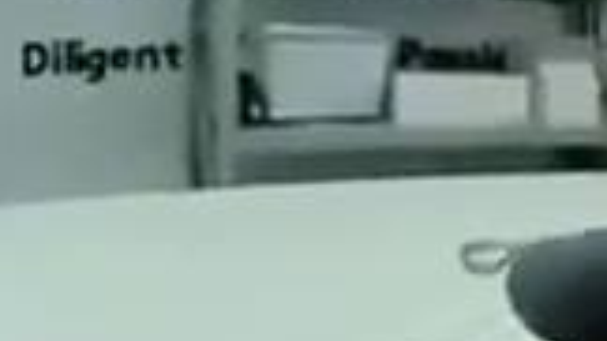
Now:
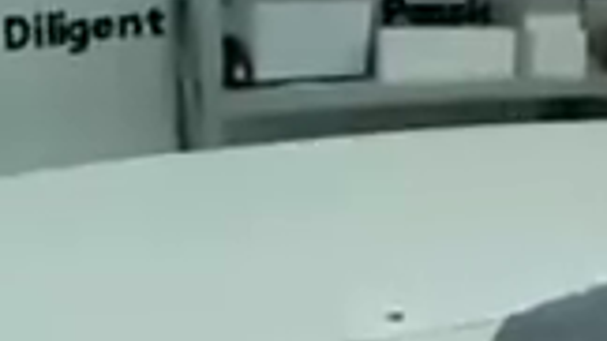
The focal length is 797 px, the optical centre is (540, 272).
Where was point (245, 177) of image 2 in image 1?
[258, 216]
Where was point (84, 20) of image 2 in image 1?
[102, 50]
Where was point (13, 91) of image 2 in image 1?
[30, 118]
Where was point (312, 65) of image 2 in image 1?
[327, 105]
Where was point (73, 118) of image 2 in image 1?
[87, 147]
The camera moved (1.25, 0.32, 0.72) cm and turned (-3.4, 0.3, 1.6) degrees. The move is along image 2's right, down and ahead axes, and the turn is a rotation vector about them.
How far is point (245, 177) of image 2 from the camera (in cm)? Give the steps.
In image 1: (258, 216)
Lens distortion: too large to triangulate
Depth: about 74.8 cm
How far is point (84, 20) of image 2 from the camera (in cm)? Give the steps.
In image 1: (102, 50)
Lens distortion: too large to triangulate
Depth: about 207.4 cm
